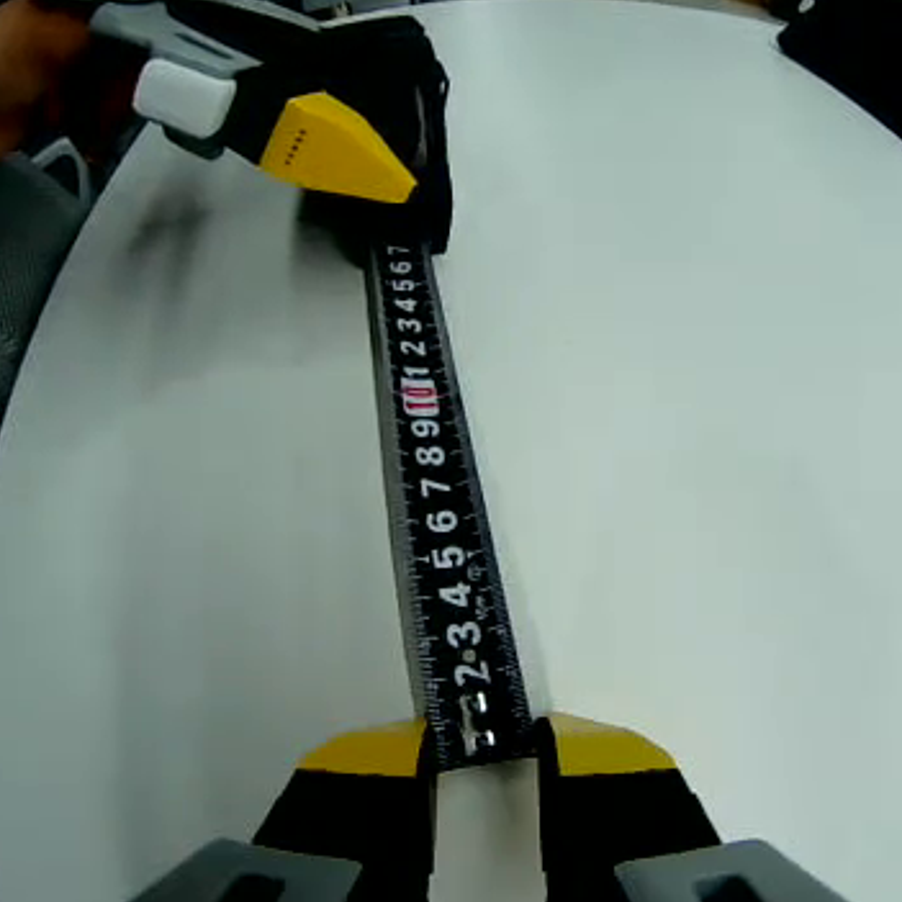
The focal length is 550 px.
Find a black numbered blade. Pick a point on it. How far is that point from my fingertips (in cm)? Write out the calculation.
Where the fingertips would meet: at (486, 714), depth ≈ 12.5 cm
Black numbered blade: at (458, 628), depth ≈ 12.3 cm
Forward = object depth - fingertip depth = 12.3 - 12.5 = -0.2 cm
Right of the fingertips ≈ -0.7 cm
Down from the fingertips ≈ -2.4 cm
Total distance = √(forward² + right² + down²) = √((-0.2)² + (-0.7)² + (-2.4)²) = 2.5 cm
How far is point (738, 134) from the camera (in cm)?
25.0
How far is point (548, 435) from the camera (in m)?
0.16
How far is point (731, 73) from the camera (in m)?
0.30
